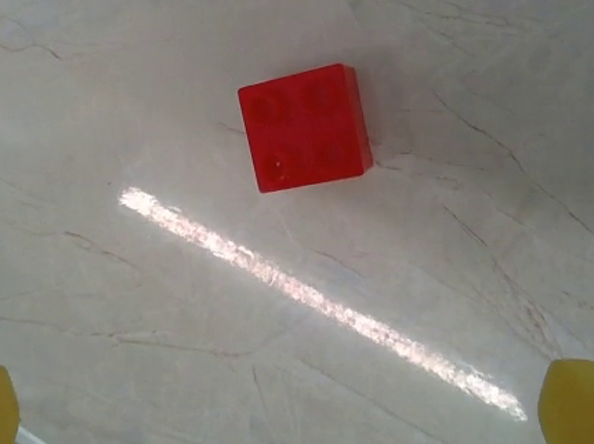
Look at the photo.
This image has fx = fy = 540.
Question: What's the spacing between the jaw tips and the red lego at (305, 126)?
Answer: 0.080 m.

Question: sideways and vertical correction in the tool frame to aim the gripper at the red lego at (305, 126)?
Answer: 0.009 m to the right and 0.020 m up.

